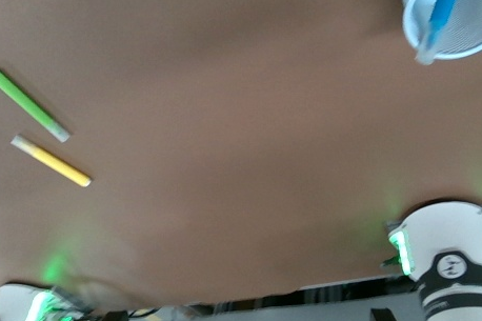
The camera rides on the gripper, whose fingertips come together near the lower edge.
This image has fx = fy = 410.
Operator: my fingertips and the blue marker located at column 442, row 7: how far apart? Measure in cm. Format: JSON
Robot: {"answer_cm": 32.1}
